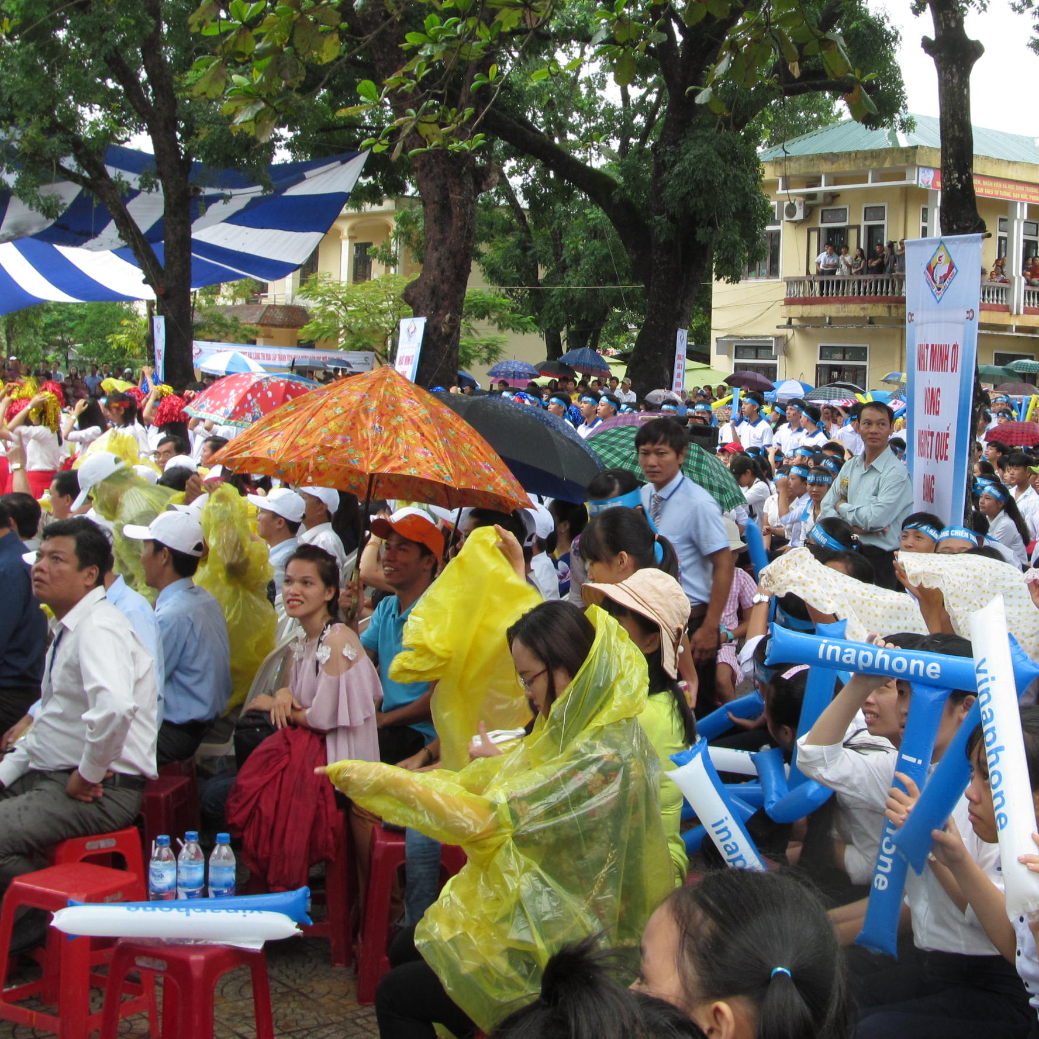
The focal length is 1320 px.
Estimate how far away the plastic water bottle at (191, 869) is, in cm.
356.4
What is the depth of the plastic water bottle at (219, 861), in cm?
350.2
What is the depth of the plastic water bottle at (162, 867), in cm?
356.1
